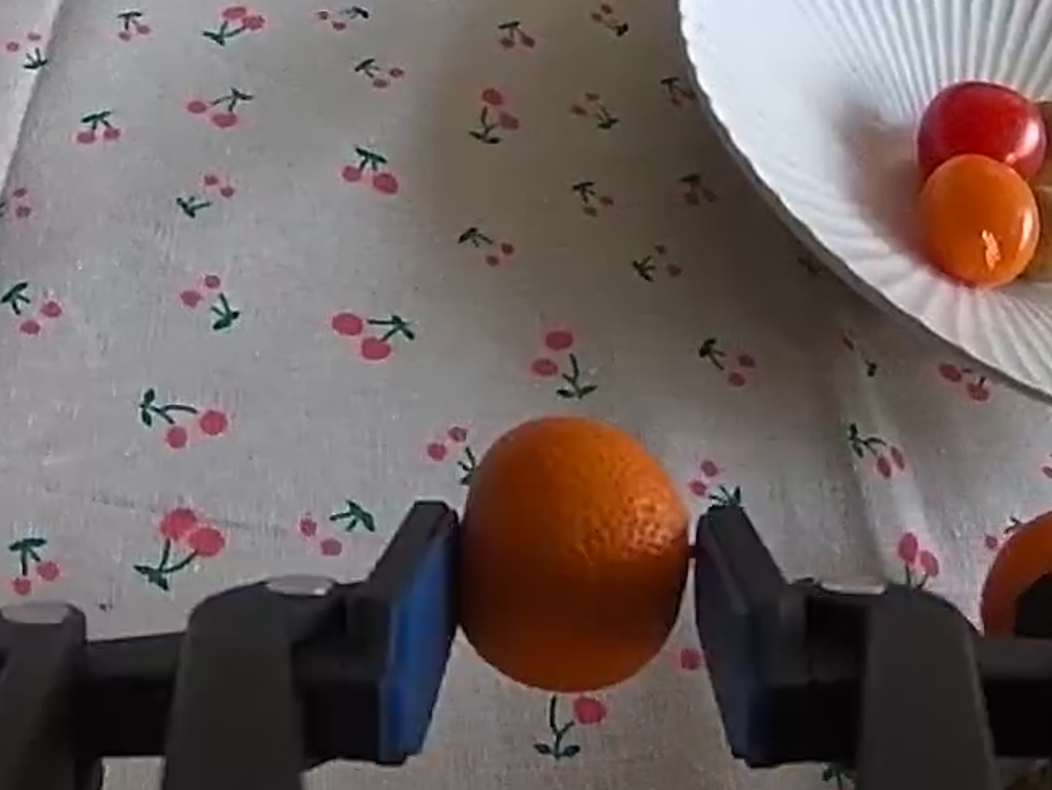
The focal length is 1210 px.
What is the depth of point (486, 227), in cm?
29.1
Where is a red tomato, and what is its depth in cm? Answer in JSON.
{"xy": [986, 120], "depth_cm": 32.8}
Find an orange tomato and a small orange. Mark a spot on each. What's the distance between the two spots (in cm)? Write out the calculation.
Orange tomato: pixel (978, 208), depth ≈ 30.2 cm
Small orange: pixel (573, 530), depth ≈ 13.7 cm
Gap across the image ≈ 11.3 cm
Depth gap = 30.2 - 13.7 = 16.5 cm
Distance = √(gap across the image² + depth gap²) = √(11.3² + 16.5²) = 20.0 cm
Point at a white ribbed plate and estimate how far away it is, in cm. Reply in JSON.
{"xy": [824, 10], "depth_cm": 36.1}
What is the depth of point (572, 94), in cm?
33.3
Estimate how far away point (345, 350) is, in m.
0.255
